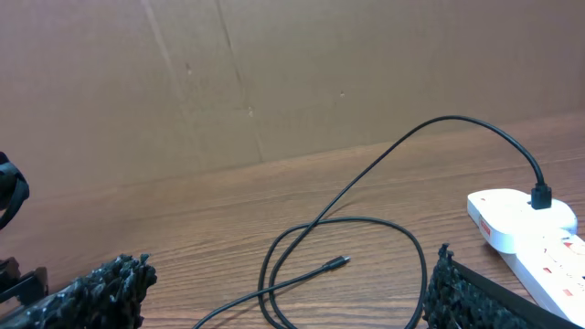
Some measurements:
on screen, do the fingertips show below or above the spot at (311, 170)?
The fingertips appear below the spot at (311, 170) in the frame.
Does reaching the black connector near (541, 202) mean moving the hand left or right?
That's right.
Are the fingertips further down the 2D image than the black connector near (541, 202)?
Yes.
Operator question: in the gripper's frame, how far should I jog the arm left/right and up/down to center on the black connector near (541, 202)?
Go 0.222 m to the right and 0.069 m down.
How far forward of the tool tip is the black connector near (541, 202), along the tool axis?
0.153 m from the fingertips.
